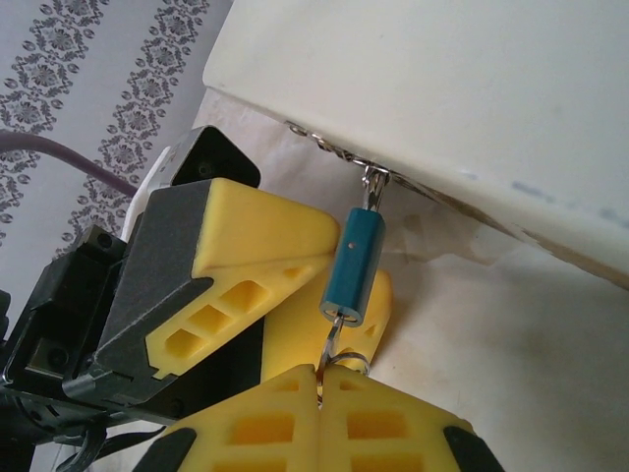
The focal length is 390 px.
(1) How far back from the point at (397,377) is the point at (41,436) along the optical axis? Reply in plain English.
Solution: About 2.5 cm further away.
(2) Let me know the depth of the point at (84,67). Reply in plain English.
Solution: The camera is 58.0 cm from the point at (84,67).
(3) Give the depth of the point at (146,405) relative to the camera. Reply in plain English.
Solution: About 12.2 cm from the camera.
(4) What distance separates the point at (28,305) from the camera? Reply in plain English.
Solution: That's 12.4 cm.
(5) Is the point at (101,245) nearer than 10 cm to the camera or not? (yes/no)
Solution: no
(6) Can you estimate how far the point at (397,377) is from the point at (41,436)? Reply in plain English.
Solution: Estimated: 15.1 cm.
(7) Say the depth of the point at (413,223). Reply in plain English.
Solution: Depth: 15.7 cm.
